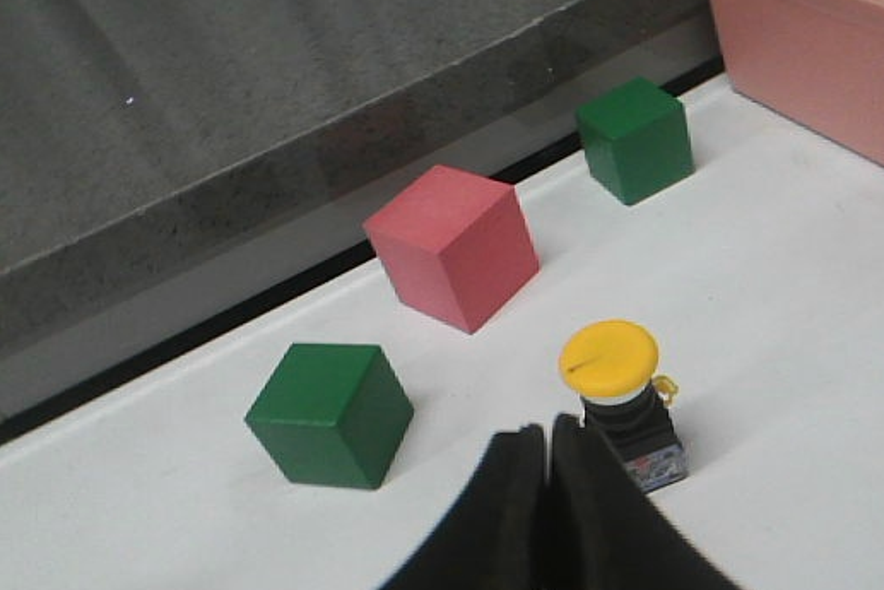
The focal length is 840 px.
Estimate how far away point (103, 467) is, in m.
0.441
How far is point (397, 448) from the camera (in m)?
0.400
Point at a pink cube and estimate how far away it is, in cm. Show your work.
Pixel: (450, 238)
Endpoints: (410, 187), (504, 302)
Apparent size = √((504 − 410)² + (302 − 187)²) = 149 px
Actual size ≈ 8.1 cm
Distance = focal length × actual size / apparent size = 840 × 8.1 / 149 = 45.7 cm
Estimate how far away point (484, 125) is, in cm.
51.0
